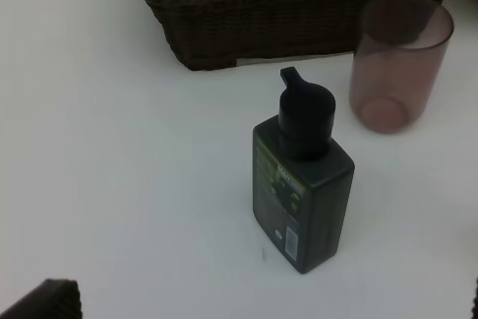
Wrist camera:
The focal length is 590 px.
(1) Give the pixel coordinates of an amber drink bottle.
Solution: not in frame
